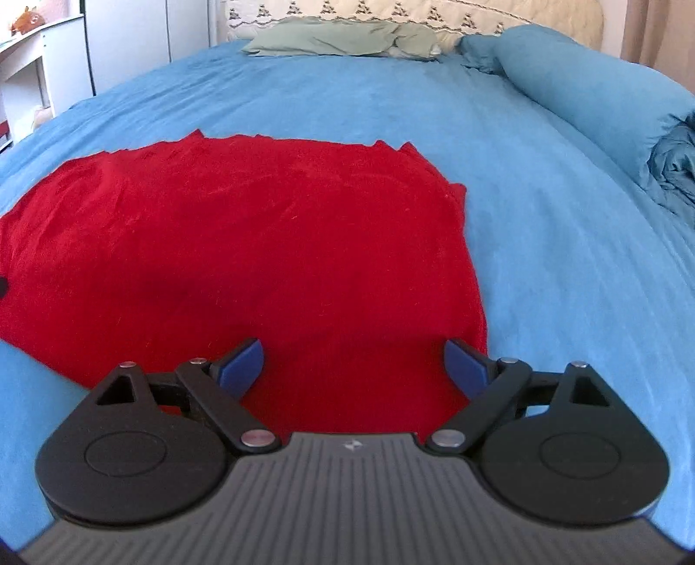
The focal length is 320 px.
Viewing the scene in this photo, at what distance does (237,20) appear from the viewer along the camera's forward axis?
3.379 feet

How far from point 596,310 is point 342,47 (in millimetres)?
1009

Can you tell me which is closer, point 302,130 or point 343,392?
point 343,392

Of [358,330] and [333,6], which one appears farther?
[333,6]

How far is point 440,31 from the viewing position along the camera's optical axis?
0.998 meters

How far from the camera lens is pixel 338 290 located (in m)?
0.147

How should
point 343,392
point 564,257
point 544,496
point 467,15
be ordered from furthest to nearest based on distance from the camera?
point 467,15, point 564,257, point 343,392, point 544,496

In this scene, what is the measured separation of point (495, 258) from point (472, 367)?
110mm

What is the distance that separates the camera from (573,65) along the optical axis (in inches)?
17.33

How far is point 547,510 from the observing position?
36 millimetres

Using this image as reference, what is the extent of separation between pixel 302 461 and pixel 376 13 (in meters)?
1.457

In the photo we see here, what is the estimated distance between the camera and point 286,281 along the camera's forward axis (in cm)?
14.9

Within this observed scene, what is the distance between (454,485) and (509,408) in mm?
34

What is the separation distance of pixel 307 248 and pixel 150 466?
127mm

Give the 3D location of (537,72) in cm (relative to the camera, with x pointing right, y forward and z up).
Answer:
(43.2, 56.4, 49.3)

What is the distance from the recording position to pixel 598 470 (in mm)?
40

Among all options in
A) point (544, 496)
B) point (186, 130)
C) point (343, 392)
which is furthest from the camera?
point (186, 130)

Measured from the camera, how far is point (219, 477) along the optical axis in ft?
0.150

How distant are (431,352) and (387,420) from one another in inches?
1.36

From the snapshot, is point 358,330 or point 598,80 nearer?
point 358,330

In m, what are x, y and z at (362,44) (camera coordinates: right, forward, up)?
(0.018, 0.820, 0.738)

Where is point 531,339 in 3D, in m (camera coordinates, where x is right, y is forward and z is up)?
(0.088, 0.145, -0.030)

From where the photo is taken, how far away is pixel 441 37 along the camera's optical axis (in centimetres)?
101.0
